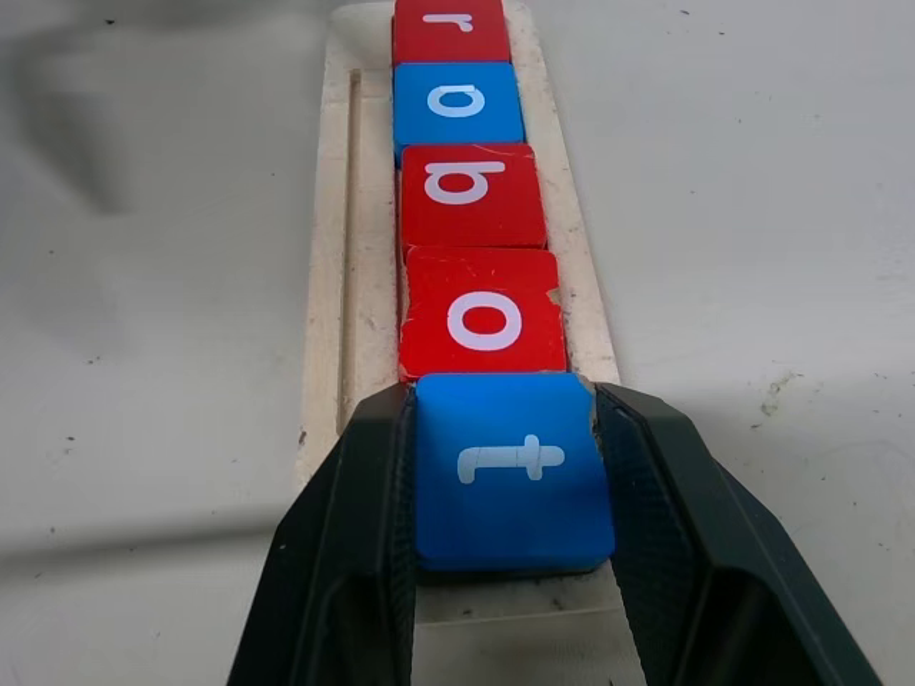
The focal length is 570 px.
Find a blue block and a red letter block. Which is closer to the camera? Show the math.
Blue block: at (496, 510), depth ≈ 8.3 cm
Red letter block: at (483, 313), depth ≈ 10.9 cm
Compare the depths: 8.3 < 10.9
Answer: blue block
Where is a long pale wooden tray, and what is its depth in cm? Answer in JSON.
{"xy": [472, 625], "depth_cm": 9.1}
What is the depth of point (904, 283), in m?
0.13
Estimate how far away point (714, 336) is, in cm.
11.8
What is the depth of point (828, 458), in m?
0.11
